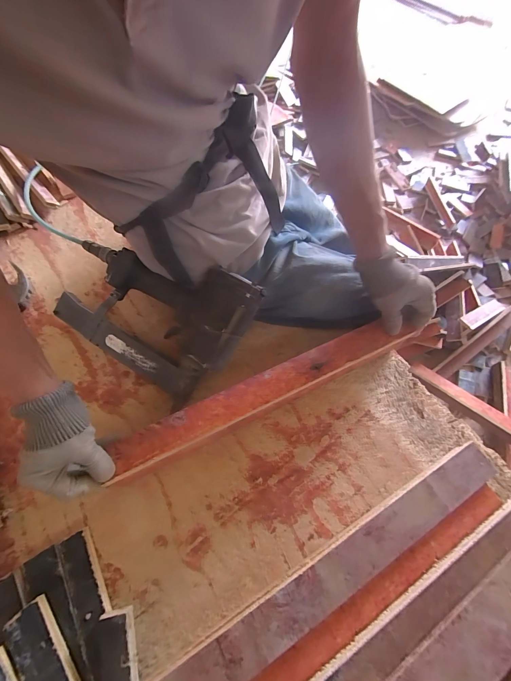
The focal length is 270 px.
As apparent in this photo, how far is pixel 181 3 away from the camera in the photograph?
0.170 m

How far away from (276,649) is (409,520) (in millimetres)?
215

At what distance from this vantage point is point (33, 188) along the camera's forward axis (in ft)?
2.055

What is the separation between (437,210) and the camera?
57.72 inches

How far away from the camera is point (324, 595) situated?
319 mm

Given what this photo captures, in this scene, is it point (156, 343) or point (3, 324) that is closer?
point (3, 324)

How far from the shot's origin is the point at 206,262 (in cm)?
41.0

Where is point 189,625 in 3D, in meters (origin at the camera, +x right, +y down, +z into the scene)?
(-0.080, 0.344, 0.324)

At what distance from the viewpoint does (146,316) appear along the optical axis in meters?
0.519

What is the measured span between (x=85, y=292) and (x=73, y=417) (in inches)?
13.10

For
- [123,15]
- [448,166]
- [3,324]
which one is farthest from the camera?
[448,166]

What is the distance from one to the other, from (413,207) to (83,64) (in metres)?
1.778

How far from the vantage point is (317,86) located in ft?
1.070

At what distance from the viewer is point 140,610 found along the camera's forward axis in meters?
0.332

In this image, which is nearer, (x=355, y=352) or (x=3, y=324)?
(x=3, y=324)

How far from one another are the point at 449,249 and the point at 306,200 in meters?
1.166

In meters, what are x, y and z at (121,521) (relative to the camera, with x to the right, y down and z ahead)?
(-0.184, 0.249, 0.369)

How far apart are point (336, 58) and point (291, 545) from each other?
595 millimetres

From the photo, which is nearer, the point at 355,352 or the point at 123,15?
the point at 123,15

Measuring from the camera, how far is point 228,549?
14.15 inches

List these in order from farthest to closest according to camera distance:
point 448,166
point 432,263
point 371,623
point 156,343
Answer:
point 448,166 > point 432,263 > point 156,343 > point 371,623

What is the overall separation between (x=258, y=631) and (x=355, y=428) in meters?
0.277

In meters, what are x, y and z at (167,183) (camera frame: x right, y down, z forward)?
(-0.105, -0.187, 0.321)
